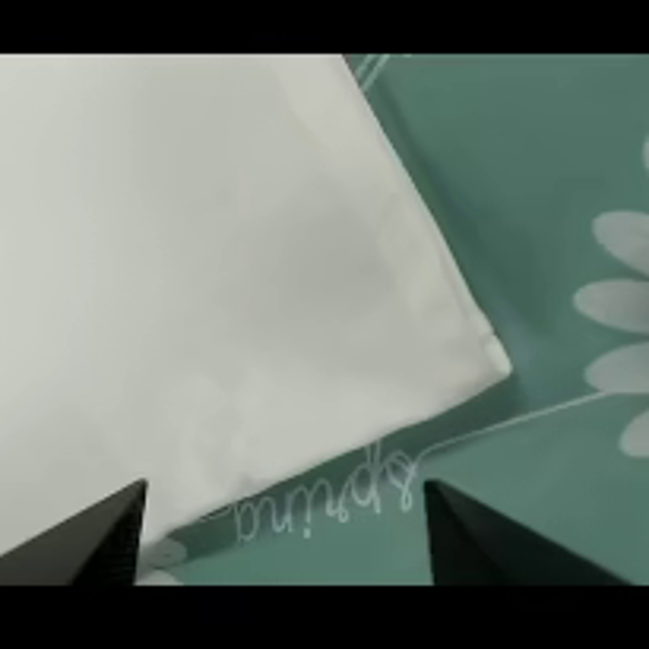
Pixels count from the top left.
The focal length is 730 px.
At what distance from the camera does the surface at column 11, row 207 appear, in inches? approx. 13.6 in
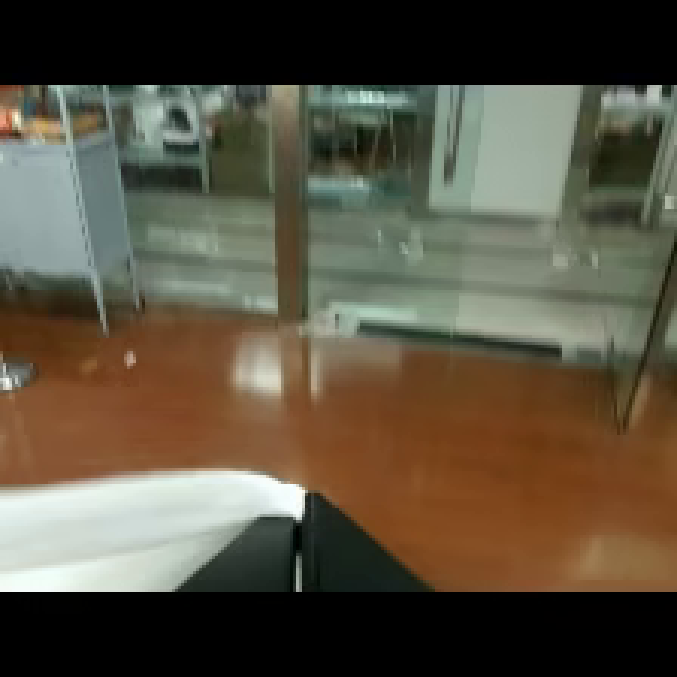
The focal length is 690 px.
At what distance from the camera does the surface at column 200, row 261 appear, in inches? approx. 89.7 in
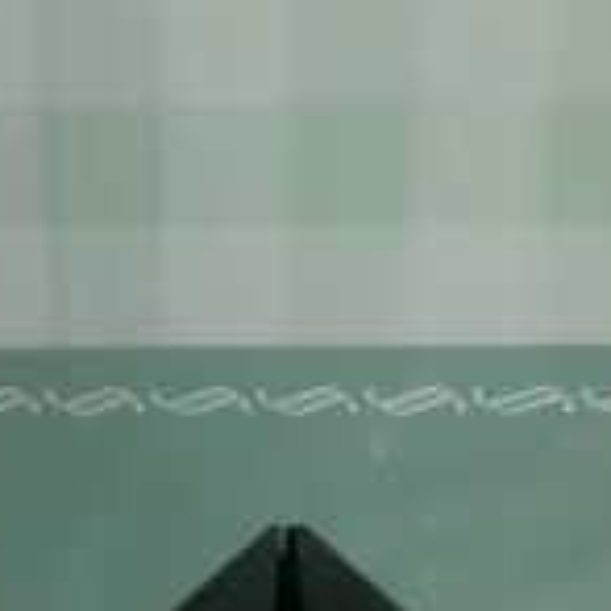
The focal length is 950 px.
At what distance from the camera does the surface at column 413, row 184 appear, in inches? approx. 13.0 in
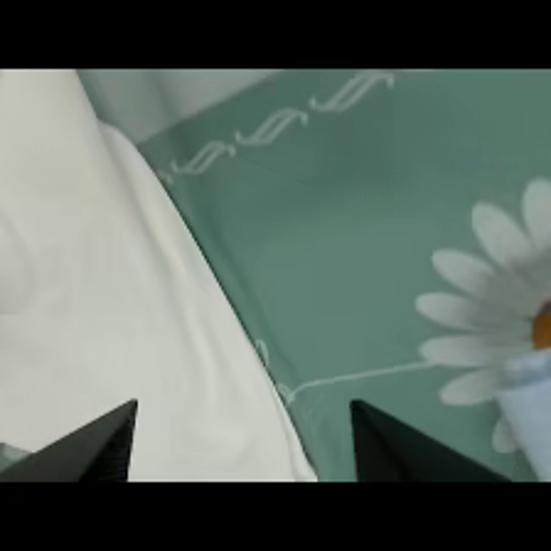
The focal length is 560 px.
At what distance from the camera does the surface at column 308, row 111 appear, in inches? approx. 9.2 in
